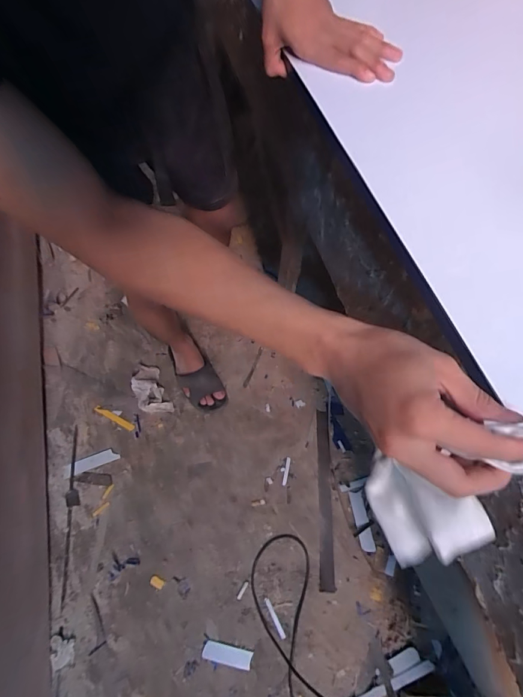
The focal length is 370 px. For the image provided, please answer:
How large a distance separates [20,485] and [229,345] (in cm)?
67.0

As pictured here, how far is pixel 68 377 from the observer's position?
1.153 meters

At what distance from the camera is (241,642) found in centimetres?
89.1

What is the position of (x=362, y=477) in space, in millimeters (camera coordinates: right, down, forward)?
(282, 361, 1037)

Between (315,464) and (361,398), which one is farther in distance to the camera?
(315,464)

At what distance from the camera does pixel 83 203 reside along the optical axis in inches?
10.75

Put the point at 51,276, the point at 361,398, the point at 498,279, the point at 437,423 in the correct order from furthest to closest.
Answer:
the point at 51,276
the point at 498,279
the point at 361,398
the point at 437,423

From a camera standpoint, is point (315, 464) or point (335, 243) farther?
point (315, 464)

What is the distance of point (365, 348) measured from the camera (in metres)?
0.257

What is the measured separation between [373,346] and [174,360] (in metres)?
0.975

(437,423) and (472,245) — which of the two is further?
(472,245)

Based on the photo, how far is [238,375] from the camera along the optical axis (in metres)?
1.165

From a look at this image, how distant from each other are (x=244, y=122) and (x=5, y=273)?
2.515 feet

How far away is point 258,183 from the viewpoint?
91.8 centimetres

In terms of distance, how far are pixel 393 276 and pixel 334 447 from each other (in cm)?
70.6

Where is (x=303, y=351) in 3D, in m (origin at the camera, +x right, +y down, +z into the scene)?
(0.032, 0.003, 0.286)

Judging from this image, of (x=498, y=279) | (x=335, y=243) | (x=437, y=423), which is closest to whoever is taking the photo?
(x=437, y=423)

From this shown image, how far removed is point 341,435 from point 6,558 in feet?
2.876

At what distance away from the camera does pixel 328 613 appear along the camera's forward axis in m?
0.912

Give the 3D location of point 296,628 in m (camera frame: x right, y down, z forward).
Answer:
(0.085, 0.677, 0.900)

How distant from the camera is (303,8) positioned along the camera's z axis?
15.87 inches

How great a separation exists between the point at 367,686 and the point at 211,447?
66.1cm

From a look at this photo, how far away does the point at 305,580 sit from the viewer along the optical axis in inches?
37.18
